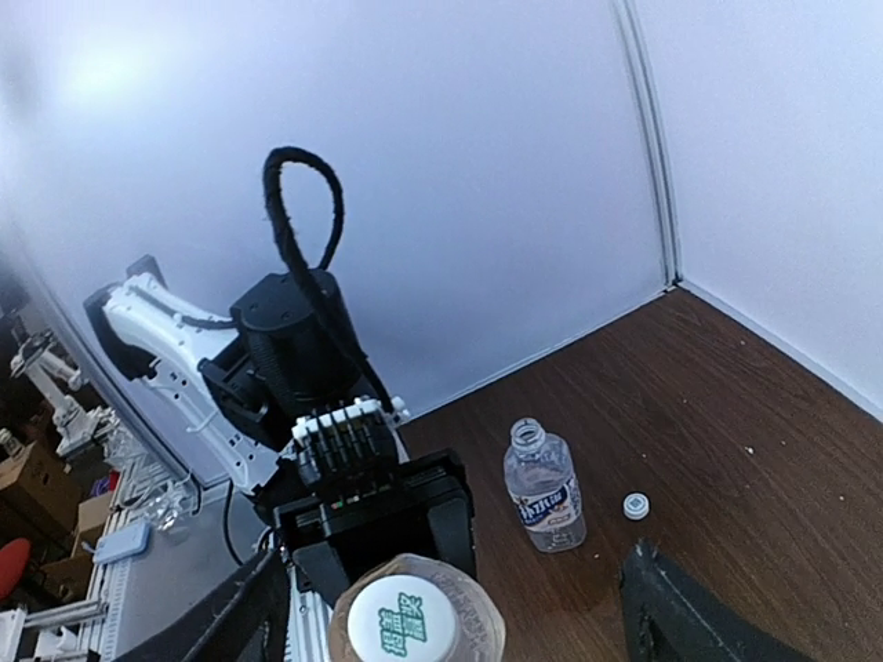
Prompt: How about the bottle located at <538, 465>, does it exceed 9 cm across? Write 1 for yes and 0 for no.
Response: 0

